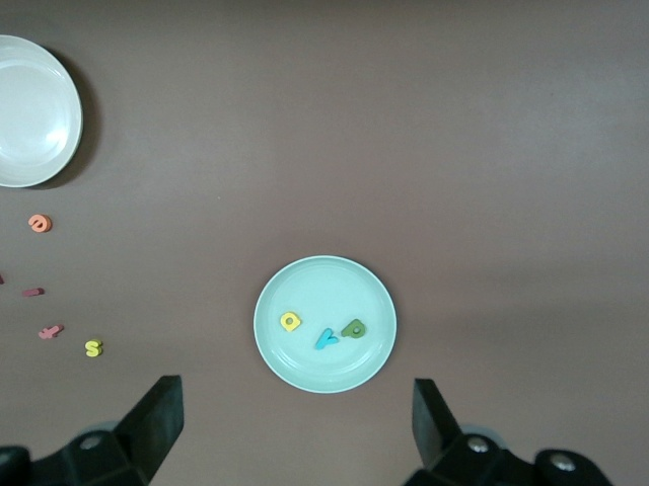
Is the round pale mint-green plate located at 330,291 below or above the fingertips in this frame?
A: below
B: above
B

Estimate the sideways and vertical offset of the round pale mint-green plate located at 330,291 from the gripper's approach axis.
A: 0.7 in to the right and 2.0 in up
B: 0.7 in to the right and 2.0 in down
B

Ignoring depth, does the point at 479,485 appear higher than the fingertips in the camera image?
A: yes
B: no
B

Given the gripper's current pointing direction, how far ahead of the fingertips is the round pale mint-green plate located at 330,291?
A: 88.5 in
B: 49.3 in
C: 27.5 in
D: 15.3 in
D

